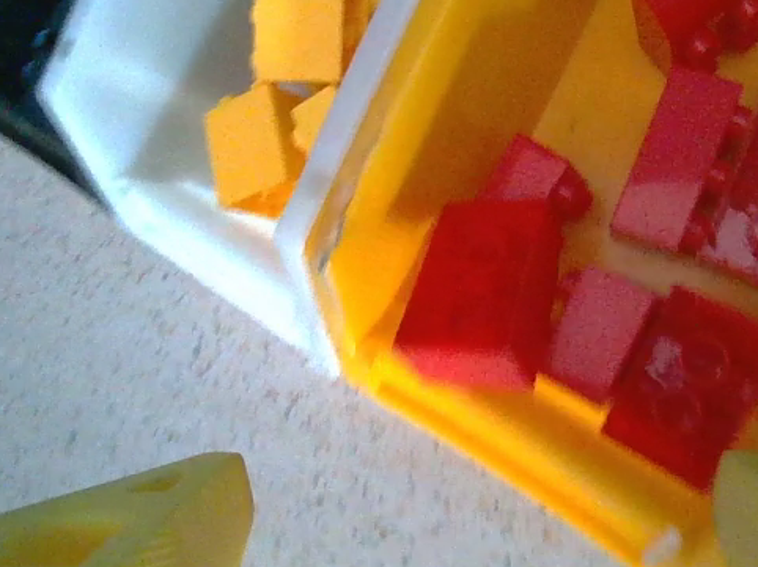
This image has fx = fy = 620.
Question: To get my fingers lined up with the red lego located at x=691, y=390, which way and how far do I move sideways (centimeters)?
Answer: Right: 5.7 centimeters.

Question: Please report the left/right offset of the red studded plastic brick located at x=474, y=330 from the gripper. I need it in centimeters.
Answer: Left: 0.1 centimeters.

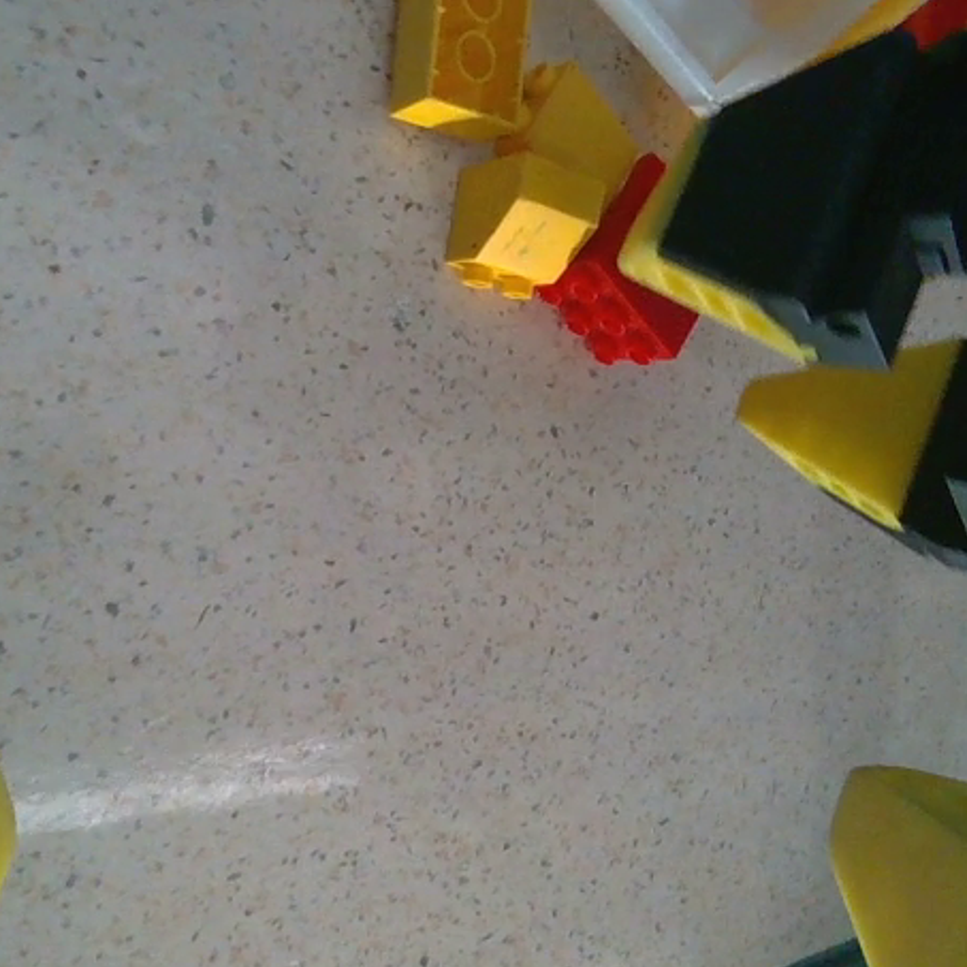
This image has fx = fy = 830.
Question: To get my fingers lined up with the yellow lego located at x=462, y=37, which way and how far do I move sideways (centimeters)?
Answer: Right: 1.0 centimeters.

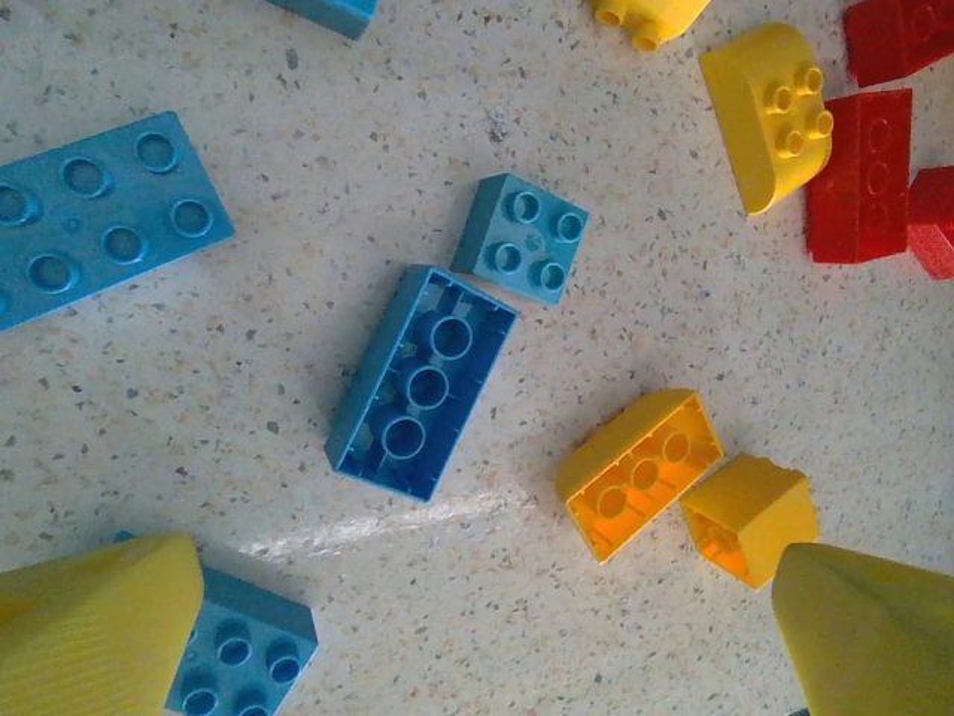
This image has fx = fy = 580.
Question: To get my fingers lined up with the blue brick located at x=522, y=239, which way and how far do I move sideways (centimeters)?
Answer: Right: 1.1 centimeters.

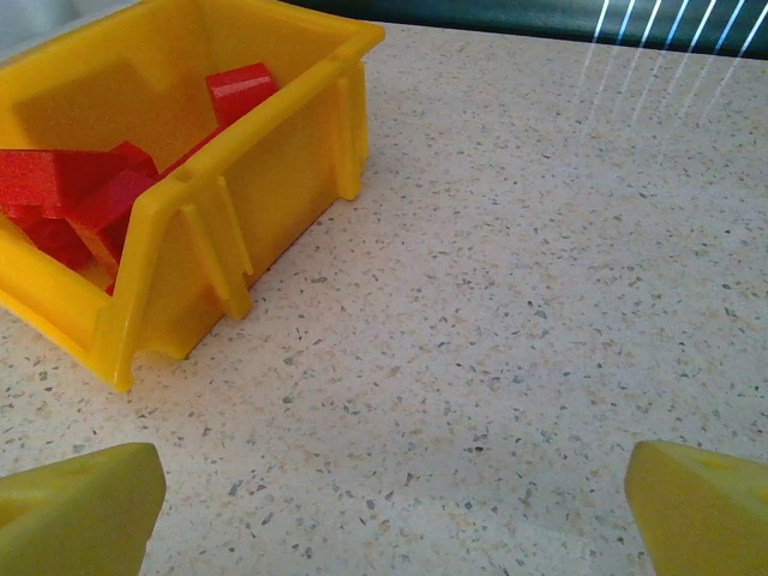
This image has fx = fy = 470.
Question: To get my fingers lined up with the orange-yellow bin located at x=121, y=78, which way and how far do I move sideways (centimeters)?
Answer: Left: 13.0 centimeters.

